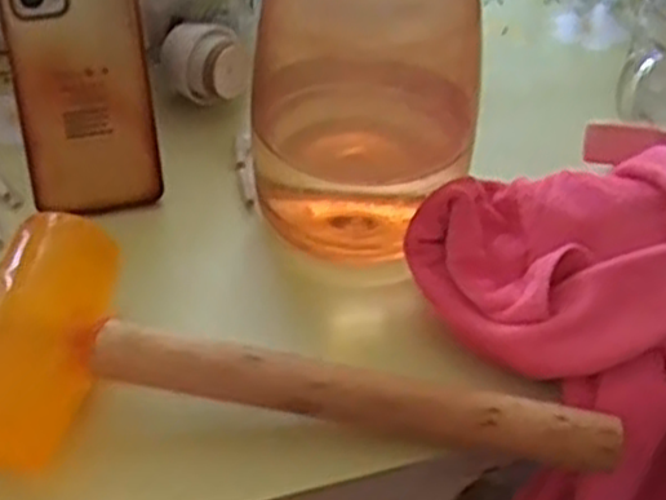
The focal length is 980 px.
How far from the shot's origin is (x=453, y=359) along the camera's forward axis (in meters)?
0.505

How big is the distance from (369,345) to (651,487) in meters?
0.162

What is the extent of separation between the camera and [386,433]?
459 millimetres

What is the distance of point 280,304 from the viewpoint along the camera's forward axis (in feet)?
1.859

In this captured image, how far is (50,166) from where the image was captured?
57.2 cm

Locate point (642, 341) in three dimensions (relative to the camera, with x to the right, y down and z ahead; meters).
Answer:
(0.149, 0.044, 0.474)

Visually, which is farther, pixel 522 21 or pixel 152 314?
pixel 522 21

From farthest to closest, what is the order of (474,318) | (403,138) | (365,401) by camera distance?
(403,138) > (474,318) > (365,401)

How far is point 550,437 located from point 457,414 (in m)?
0.044

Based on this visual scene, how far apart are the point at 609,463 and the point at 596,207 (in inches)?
5.03

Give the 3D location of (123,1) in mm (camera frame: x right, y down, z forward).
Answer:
(-119, -141, 551)

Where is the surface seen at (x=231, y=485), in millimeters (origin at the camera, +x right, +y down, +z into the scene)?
(-46, 107, 449)

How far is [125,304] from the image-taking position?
60.1 centimetres

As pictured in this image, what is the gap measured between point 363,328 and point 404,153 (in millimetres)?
122

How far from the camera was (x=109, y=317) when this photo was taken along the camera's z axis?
47.3 cm

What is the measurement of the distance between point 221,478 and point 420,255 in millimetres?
157

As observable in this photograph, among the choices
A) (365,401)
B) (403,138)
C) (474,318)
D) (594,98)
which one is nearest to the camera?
(365,401)

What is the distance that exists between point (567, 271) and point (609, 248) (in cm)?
2.9

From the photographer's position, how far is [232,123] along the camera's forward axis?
25.32 inches

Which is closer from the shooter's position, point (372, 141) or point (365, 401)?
point (365, 401)

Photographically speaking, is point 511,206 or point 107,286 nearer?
point 107,286

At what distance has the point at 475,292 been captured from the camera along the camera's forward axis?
515 millimetres

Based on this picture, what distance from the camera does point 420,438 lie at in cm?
46.2
